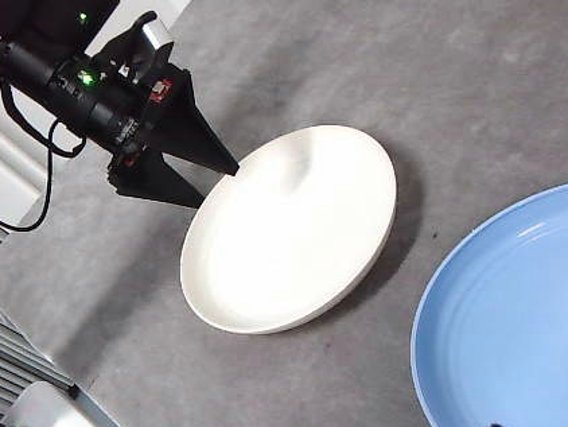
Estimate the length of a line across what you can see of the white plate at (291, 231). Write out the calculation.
Real size ~ 19.4 cm
Edge pixels: (203, 318), (377, 144)
Apparent size = sqrt((377 - 203)**2 + (318 - 144)**2) = 246 px
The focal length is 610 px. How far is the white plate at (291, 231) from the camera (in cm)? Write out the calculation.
Depth = focal length * real size / apparent size = 610 * 19.4 / 246 = 48.1 cm
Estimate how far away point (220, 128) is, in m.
0.653
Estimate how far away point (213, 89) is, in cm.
69.6
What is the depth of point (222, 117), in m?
0.658
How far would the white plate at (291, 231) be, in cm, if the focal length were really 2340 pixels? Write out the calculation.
Depth = focal length * real size / apparent size = 2340 * 19.4 / 246 = 184.5 cm
